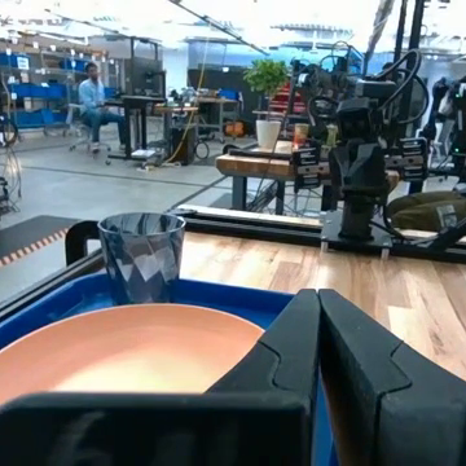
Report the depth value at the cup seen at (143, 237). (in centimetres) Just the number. 41.9
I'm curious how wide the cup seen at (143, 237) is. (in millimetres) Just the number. 75
